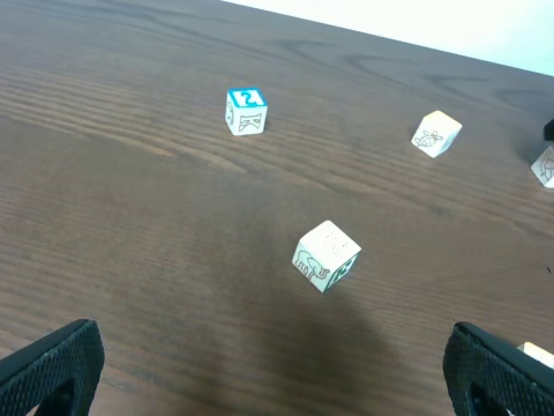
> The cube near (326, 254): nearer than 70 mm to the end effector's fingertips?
no
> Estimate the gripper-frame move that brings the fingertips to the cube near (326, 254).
35 mm to the right, 57 mm down, 127 mm forward
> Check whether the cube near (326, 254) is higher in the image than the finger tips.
yes
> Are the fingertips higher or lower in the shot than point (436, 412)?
higher
